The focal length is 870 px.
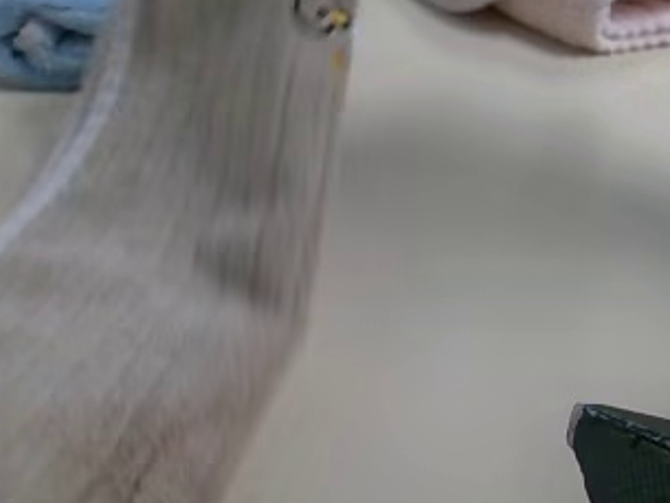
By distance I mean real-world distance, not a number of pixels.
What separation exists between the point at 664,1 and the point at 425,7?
12.5 centimetres

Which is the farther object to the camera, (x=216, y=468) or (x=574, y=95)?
(x=574, y=95)

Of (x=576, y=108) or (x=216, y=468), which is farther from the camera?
(x=576, y=108)

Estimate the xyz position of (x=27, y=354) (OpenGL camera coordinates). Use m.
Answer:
(-0.082, -0.027, -0.221)

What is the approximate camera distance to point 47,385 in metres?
0.214

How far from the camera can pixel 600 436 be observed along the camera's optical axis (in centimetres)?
10.1

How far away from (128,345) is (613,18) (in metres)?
0.366

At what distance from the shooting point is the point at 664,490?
3.43 inches

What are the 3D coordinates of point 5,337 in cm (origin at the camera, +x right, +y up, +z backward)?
(-9.0, -2.3, -22.6)

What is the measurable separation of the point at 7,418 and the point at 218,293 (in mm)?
73

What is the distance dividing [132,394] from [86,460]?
24mm

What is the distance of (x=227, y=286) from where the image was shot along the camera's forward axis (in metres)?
0.253

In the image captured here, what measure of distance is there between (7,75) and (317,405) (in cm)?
23.9

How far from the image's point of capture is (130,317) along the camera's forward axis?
238 millimetres

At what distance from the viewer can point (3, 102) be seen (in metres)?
0.372

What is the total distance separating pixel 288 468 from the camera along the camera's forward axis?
208 mm

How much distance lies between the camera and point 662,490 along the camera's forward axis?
0.287 feet

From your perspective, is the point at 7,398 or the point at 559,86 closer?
the point at 7,398

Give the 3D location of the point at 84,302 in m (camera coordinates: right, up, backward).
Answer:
(-0.071, -0.014, -0.241)

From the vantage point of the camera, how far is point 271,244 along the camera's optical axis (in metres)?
0.264

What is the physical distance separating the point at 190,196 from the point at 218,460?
96 millimetres
